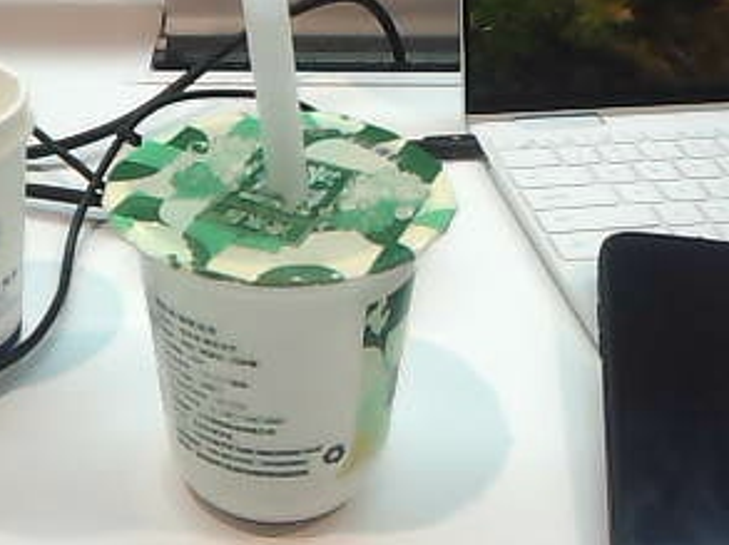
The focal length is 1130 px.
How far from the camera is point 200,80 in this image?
0.585m

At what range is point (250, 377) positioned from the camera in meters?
0.304

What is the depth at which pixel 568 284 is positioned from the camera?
42.8 cm

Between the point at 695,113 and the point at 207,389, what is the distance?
1.102ft

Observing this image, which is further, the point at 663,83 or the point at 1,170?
the point at 663,83

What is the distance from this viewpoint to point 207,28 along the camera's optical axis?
65.7 cm

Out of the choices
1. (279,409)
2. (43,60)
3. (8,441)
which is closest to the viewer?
(279,409)

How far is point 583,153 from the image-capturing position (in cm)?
51.6

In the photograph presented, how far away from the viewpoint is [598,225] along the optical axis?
1.523ft

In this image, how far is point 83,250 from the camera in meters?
0.448

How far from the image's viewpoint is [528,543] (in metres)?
0.331

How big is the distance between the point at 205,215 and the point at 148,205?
16 millimetres

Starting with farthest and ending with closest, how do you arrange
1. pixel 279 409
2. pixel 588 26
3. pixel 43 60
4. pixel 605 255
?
pixel 43 60 → pixel 588 26 → pixel 605 255 → pixel 279 409

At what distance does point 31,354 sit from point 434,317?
0.474ft

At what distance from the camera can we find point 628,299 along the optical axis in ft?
1.291

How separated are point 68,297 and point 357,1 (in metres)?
0.286

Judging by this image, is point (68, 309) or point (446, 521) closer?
point (446, 521)

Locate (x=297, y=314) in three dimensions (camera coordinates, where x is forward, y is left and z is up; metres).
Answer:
(0.285, 0.017, -0.011)

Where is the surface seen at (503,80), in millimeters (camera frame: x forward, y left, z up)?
(541, -67, 92)

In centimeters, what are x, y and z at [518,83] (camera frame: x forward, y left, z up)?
(54.2, -7.5, 9.1)

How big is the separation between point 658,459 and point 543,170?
0.629 ft

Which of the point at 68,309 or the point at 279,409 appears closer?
the point at 279,409

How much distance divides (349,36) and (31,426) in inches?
13.78
